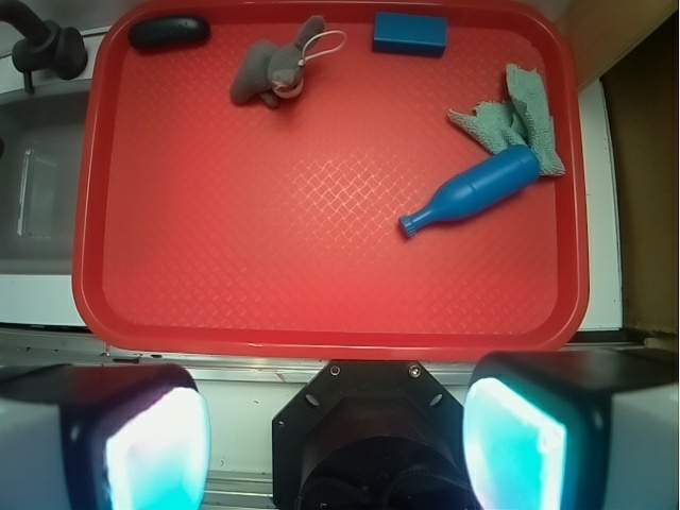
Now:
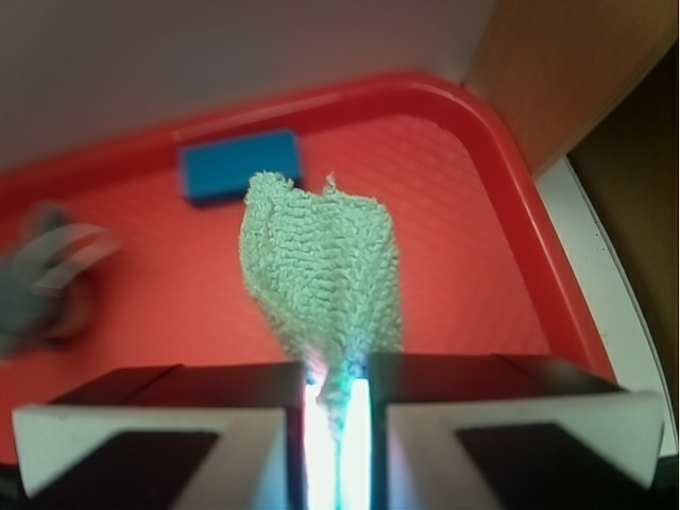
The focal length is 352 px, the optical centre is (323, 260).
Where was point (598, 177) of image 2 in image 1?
[617, 104]
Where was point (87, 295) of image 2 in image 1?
[302, 84]
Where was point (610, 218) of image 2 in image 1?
[616, 130]
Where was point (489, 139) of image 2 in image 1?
[559, 60]
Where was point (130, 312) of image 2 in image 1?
[327, 99]
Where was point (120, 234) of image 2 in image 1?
[327, 54]
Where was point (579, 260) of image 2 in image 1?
[589, 148]
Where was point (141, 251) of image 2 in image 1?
[339, 67]
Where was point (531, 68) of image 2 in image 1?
[594, 24]
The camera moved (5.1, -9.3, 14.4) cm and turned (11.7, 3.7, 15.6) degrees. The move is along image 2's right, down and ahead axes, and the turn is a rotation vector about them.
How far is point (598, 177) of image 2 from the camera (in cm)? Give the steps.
Match in image 1: (617, 104)
Lens distortion: too large to triangulate
Depth by eye ≈ 18.2 cm
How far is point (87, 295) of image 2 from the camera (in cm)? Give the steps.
Match in image 1: (302, 84)
Lens distortion: too large to triangulate
Depth by eye ≈ 17.2 cm
